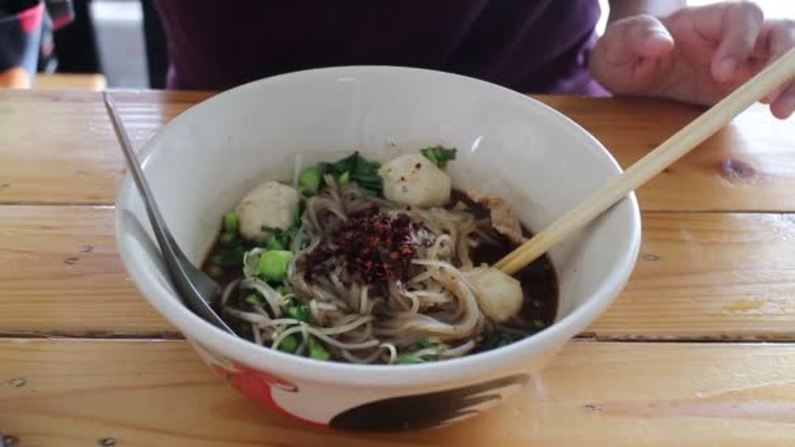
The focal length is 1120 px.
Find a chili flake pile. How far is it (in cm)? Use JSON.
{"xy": [369, 247], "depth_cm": 39.7}
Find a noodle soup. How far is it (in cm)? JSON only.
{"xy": [377, 264], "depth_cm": 39.7}
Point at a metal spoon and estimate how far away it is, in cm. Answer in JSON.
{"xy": [170, 251], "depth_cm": 37.5}
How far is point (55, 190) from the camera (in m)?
0.47
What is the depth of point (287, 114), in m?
0.45
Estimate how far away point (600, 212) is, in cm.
38.2
